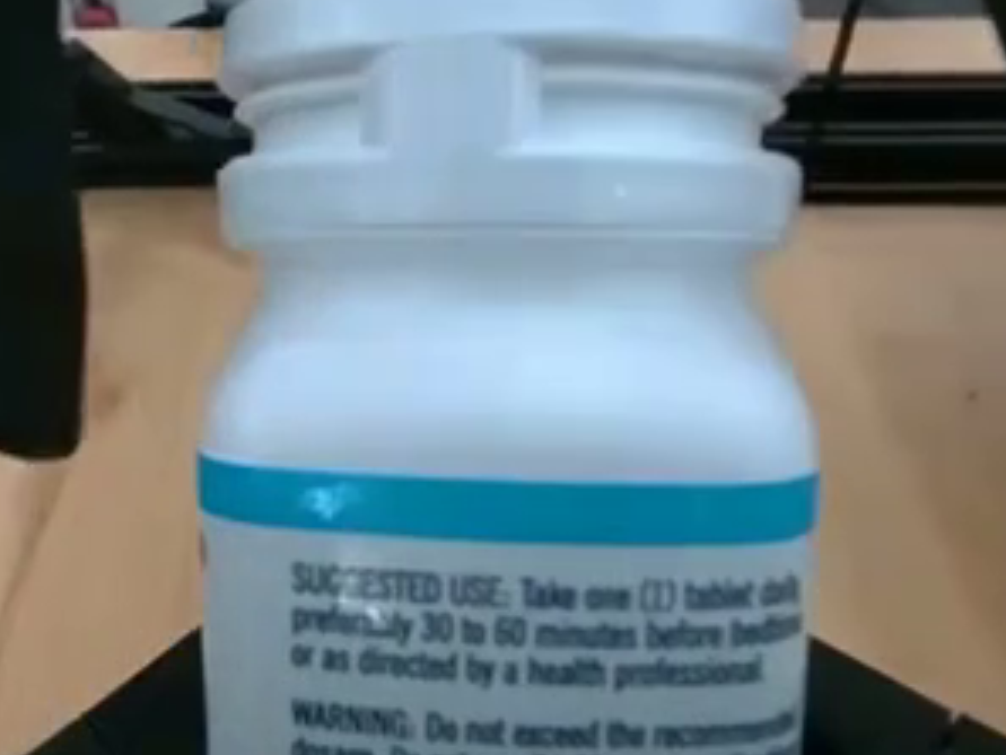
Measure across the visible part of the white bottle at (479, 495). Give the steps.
Actual size ≈ 3.7 cm
Endpoints: (201, 495), (814, 495)
Apparent size = 814 - 201 = 613 px
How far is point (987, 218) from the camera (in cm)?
46.4
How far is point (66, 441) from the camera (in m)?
0.08
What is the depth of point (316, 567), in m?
0.06
